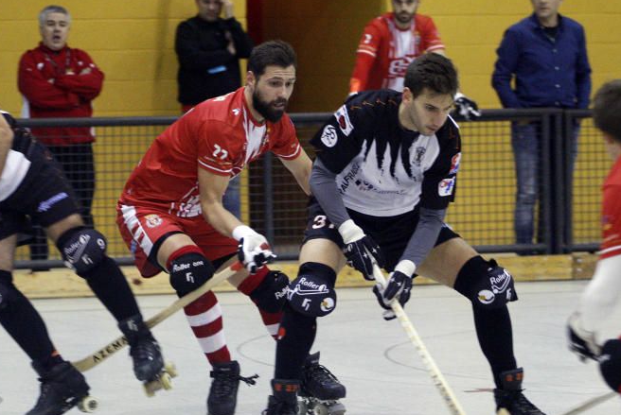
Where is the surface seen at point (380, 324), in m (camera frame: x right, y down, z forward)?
(0.35, 0.60, 14.47)

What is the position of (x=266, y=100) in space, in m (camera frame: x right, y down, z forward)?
(-0.15, -0.37, 9.92)

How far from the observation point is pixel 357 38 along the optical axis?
65.7 ft

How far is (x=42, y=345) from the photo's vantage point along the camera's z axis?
9952 mm

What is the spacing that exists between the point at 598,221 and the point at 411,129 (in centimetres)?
832

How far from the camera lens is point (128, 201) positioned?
419 inches

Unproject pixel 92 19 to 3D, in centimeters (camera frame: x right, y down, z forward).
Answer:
(-142, -122, 1845)

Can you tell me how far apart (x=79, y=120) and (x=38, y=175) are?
19.3 feet

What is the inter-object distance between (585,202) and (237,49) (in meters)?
2.34

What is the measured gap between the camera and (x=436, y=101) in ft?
29.7

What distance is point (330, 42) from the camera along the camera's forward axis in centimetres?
2085

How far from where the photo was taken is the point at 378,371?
39.9 feet

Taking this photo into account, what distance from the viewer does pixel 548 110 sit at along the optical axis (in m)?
17.0

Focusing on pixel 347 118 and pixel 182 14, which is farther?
pixel 182 14

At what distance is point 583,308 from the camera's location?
7.23m

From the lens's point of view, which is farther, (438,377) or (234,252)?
(234,252)

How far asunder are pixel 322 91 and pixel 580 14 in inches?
88.0

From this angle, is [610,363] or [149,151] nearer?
[610,363]

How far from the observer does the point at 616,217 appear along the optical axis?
7.08 m

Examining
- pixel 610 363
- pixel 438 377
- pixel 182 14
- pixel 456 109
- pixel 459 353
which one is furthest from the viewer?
pixel 182 14

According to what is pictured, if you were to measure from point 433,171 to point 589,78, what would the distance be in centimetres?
788

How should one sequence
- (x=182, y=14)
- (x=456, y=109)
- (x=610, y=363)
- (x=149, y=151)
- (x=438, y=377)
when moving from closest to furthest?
(x=610, y=363) < (x=438, y=377) < (x=149, y=151) < (x=456, y=109) < (x=182, y=14)

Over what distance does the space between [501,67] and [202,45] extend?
1.86 m
